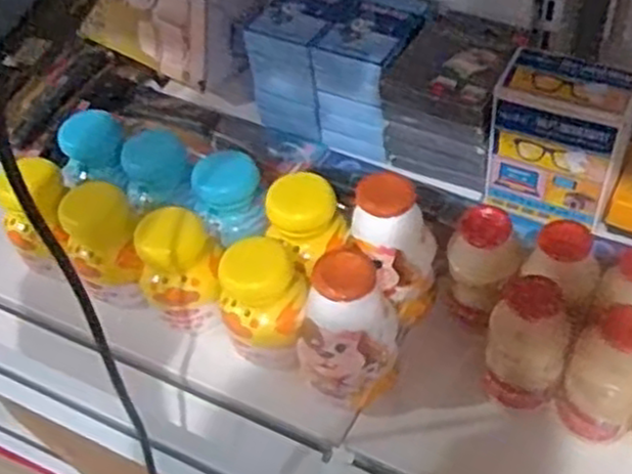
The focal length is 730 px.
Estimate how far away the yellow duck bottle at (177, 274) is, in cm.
47.4
